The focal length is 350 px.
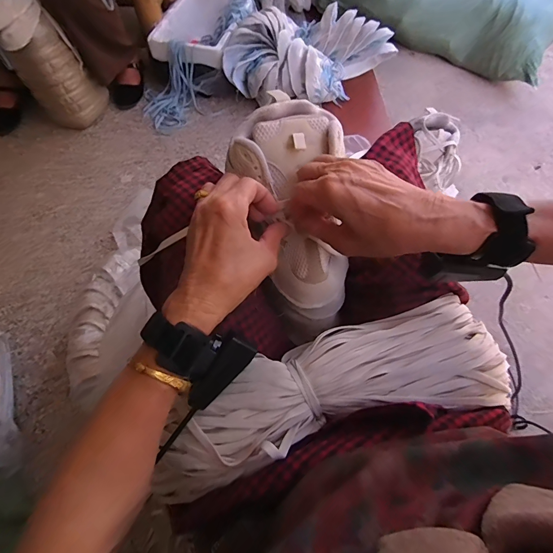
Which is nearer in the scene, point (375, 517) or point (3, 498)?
point (375, 517)

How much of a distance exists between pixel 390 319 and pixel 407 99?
113.5cm

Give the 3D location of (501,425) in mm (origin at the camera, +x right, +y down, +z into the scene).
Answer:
(212, 141, 327)

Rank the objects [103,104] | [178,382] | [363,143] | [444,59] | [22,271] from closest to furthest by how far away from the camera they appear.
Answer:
[178,382]
[22,271]
[363,143]
[103,104]
[444,59]

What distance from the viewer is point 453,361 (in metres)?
0.327

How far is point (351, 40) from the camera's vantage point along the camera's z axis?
1.105 metres

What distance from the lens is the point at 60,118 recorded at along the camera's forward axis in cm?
109.9

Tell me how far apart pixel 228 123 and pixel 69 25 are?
0.483 meters

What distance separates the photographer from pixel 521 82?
1.279m

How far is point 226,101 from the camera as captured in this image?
1187 mm

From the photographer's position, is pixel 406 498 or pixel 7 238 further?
pixel 7 238

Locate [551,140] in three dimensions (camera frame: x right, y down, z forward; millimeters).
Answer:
(954, -471, 1204)

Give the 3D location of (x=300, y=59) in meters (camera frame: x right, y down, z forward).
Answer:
(0.070, -0.633, 1.012)

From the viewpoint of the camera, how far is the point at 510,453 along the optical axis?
0.748 ft

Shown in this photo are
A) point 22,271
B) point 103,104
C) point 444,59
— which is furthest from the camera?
point 444,59

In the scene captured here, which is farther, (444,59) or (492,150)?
(444,59)

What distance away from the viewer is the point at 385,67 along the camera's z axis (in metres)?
1.288

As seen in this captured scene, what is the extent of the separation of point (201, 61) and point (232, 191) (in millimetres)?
1019

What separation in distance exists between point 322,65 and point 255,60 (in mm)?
210

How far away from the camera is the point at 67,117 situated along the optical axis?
109.4 cm

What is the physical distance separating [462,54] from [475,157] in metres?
0.448

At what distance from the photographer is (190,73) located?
112.4 cm
